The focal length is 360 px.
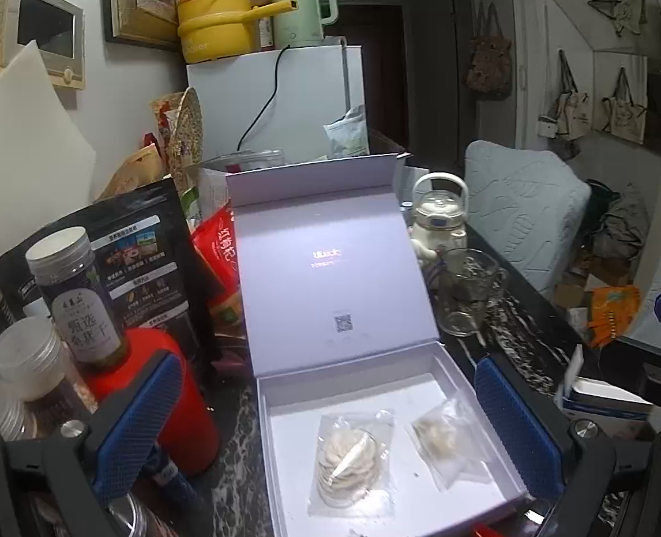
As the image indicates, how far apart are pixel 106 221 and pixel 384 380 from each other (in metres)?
0.37

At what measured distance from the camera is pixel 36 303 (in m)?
0.26

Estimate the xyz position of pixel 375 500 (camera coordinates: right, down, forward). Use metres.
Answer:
(0.044, 0.229, 0.292)

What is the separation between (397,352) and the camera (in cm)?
40.6

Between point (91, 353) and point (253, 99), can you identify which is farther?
point (253, 99)

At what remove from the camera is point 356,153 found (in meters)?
0.70

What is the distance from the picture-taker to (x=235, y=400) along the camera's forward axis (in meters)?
0.42

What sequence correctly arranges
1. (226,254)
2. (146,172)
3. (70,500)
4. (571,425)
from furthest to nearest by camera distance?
(226,254) → (146,172) → (571,425) → (70,500)

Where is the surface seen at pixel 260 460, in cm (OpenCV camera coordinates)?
(-7.5, 21.3, 34.5)

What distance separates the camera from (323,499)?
0.30m

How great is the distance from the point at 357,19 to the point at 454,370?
12.601 ft

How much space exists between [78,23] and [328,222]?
548 millimetres

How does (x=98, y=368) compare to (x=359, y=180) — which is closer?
(x=98, y=368)

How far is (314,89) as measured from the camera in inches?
35.92

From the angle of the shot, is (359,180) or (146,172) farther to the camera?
(359,180)

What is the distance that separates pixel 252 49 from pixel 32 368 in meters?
0.99

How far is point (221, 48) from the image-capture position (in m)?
0.80

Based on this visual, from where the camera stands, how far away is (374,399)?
0.41 metres

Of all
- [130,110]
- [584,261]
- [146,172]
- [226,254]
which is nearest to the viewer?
[146,172]

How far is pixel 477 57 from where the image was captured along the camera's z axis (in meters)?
1.87

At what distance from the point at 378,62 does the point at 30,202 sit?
12.420 feet

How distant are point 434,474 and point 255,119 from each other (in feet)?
3.09

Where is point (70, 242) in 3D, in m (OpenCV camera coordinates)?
(-0.196, -0.017, 0.214)
